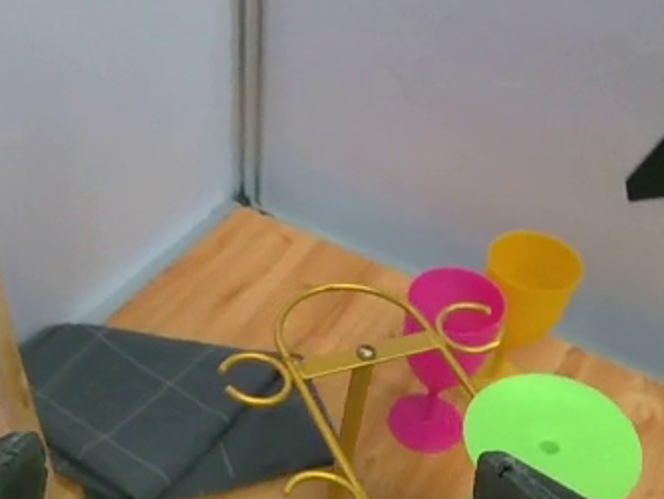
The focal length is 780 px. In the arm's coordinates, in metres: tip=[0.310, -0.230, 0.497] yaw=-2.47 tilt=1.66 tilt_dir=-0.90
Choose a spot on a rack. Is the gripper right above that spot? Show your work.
Rack: pixel (354, 416)
Where the gripper would land: below the image
Error right in the image ≈ 0.046 m
Error up in the image ≈ 0.179 m
Image right, in the arm's axes = (cos(yaw), sin(yaw)) = (cos(-2.47), sin(-2.47)) = (-0.783, -0.622)
Image up, in the arm's axes = (-sin(yaw), cos(yaw)) = (0.622, -0.783)
Move = error right · image right + error up · image up = 0.046 · (-0.783, -0.622) + 0.179 · (0.622, -0.783) = (0.075, -0.169) m
New position = tip + move = (0.310, -0.230) + (0.075, -0.169) = (0.385, -0.399) m
Length of the move = √(0.075² + (-0.169)²) = 0.185 m
Lined up (within 0.02 m)? 0.185 ≥ 0.02, so no
